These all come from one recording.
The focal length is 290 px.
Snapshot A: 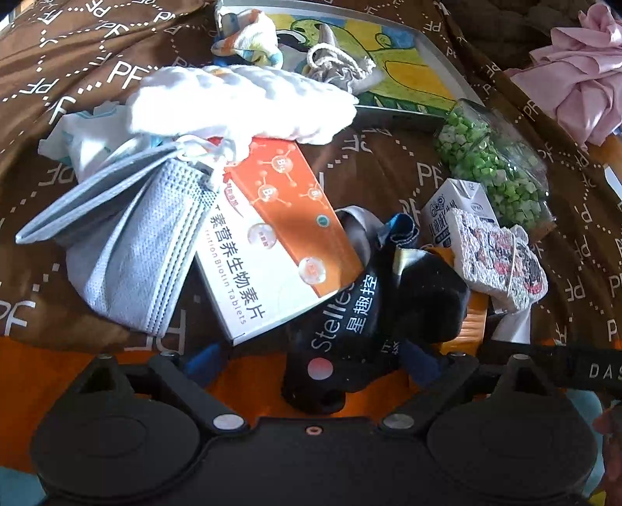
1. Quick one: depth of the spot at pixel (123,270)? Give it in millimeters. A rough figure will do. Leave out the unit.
105
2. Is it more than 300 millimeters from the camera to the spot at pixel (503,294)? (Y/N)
N.
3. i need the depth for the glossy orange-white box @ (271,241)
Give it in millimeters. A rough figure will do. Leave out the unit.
140
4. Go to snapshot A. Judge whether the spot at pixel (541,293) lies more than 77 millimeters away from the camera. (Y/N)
Y.
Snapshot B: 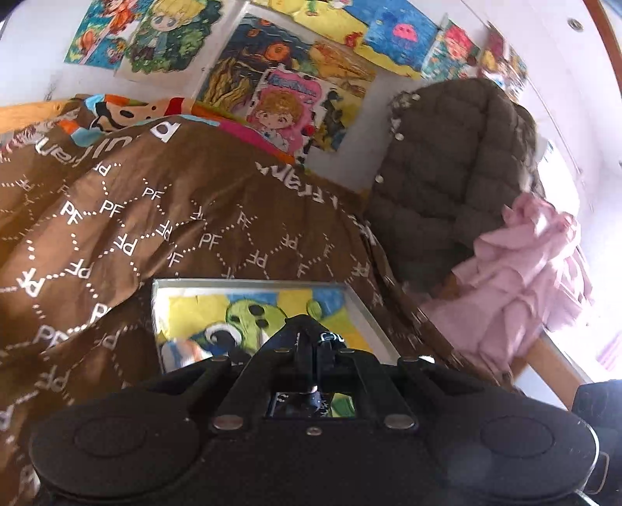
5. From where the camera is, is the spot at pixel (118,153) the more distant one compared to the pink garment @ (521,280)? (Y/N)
N.
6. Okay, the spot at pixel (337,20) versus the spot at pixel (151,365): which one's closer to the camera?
spot at pixel (151,365)
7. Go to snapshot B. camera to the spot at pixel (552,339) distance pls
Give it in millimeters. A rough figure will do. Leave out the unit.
454
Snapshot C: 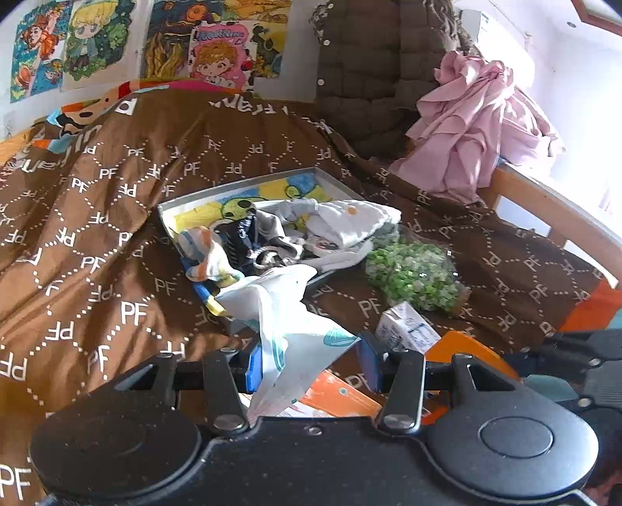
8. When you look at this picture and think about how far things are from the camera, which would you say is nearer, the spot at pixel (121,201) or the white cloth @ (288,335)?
white cloth @ (288,335)
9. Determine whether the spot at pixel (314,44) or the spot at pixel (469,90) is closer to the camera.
spot at pixel (469,90)
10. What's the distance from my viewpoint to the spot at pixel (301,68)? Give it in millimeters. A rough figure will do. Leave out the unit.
980
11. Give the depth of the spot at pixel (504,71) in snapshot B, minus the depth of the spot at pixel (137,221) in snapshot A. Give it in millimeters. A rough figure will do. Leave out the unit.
861
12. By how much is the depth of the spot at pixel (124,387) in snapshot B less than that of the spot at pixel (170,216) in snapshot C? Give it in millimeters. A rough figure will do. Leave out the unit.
205
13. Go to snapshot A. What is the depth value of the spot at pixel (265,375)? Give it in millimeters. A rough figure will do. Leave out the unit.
148
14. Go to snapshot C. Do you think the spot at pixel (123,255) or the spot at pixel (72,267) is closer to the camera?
spot at pixel (72,267)
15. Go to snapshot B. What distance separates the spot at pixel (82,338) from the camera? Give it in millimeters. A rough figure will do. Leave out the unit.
229
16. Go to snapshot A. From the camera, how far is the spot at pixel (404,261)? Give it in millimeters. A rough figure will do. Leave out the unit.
149
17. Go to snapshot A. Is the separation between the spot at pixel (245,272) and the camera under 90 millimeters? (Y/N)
N.
